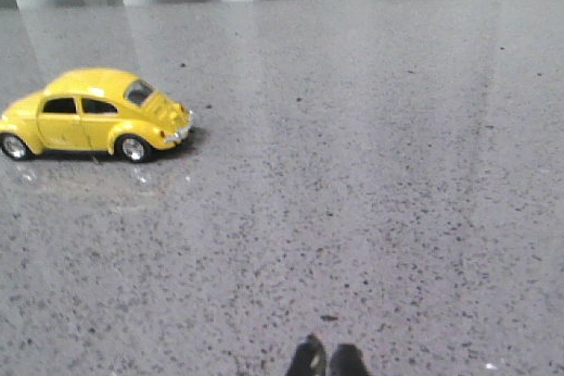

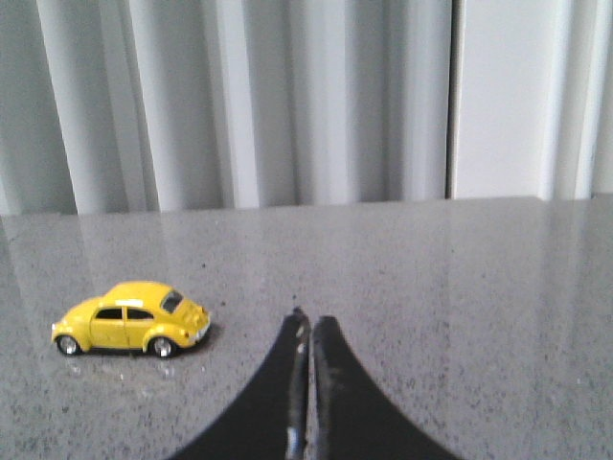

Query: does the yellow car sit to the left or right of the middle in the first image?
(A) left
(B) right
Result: (A) left
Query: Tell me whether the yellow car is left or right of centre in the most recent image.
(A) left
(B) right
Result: (A) left
